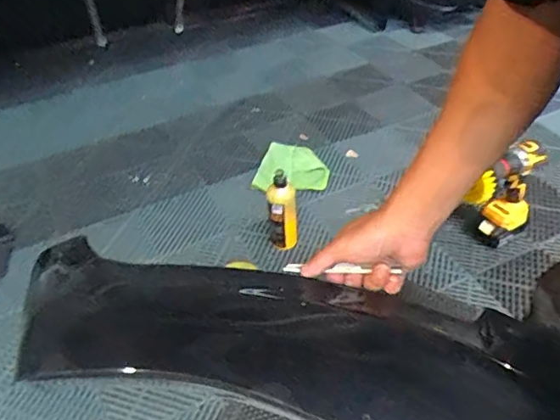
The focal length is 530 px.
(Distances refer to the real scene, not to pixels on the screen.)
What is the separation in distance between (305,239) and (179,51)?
1.156 metres

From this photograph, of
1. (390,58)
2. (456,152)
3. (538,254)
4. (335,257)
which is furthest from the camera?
(390,58)

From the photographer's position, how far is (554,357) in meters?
0.586

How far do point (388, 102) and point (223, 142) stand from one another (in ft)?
1.913

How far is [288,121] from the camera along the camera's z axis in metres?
1.594

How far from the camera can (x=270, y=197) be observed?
3.739 ft

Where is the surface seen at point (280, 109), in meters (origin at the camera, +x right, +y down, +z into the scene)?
(0.001, -0.319, 1.661)

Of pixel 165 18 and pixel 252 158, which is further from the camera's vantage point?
pixel 165 18

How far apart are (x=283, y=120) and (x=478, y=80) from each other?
1.152 metres

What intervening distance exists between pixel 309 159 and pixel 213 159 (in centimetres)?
26.8

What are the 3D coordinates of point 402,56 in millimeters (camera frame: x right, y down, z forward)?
(439, -549, 1879)

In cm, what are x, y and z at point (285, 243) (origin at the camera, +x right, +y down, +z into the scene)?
(1.3, 7.8, 120.1)

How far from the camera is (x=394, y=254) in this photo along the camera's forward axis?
1.748ft

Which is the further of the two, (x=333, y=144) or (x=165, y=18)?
(x=165, y=18)

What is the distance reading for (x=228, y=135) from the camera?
5.040 feet

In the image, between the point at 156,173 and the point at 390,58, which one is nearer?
the point at 156,173

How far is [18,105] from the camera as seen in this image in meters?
1.449

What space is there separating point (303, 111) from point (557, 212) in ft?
2.524

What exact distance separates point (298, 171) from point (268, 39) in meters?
1.065

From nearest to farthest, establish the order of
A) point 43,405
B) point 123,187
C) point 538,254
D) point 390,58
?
point 43,405
point 538,254
point 123,187
point 390,58

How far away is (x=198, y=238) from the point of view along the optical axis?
1290 mm

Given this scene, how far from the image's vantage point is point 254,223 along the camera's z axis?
1.284 m

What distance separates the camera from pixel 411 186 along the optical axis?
0.516 metres
